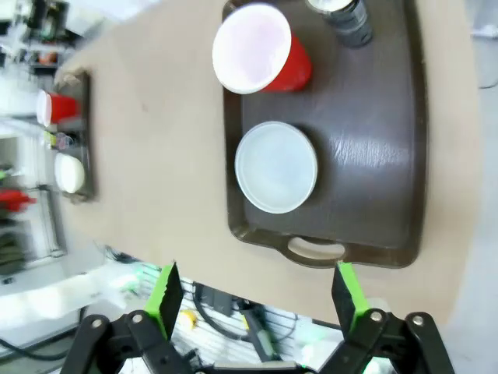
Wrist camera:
For someone facing the lens head-on, which arm, right or left, could reach the red cup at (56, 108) without crossing their body?
[a] right
[b] left
a
If the robot grabbed at the view's centre and missed the red cup, which way should the next attempt move, right or left?
[a] right
[b] left
b
